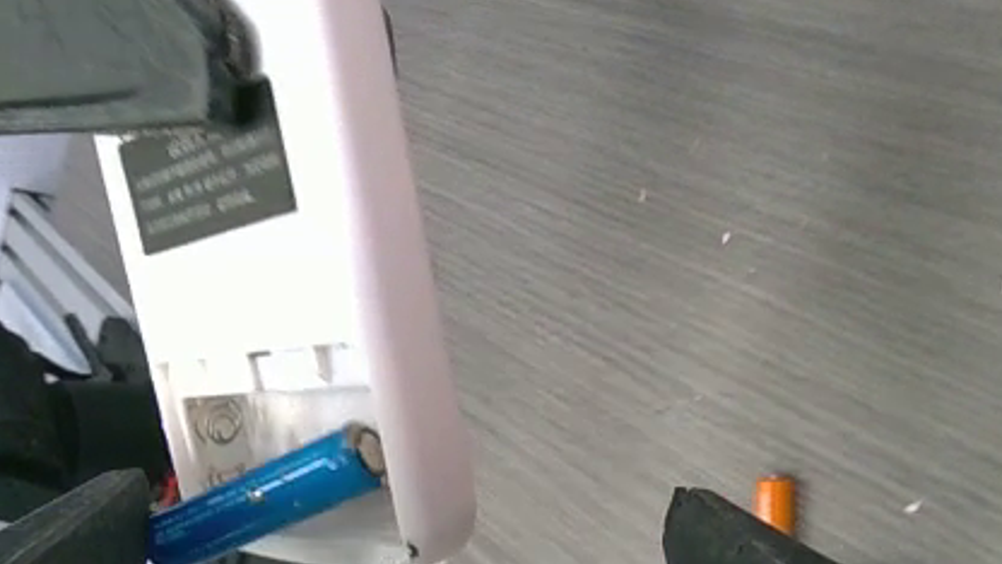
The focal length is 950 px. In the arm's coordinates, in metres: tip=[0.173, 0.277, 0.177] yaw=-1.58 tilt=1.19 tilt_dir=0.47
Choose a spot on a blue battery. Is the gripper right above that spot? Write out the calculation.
Blue battery: pixel (263, 500)
Going straight down, the gripper lands at: (857, 496)
Error right in the picture ~ 0.001 m
Error up in the picture ~ 0.001 m
Picture right, in the arm's axes = (cos(yaw), sin(yaw)) = (cos(-1.58), sin(-1.58)) = (-0.009, -1.000)
Picture up, in the arm's axes = (-sin(yaw), cos(yaw)) = (1.000, -0.009)
Move = error right * picture right + error up * picture up = 0.001 * (-0.009, -1.000) + 0.001 * (1.000, -0.009) = (0.001, -0.001) m
New position = tip + move = (0.173, 0.277) + (0.001, -0.001) = (0.174, 0.276) m
Distance to move = sqrt(0.001**2 + (-0.001)**2) = 0.001 m
Lined up (within 0.02 m)? 0.001 < 0.02, so yes
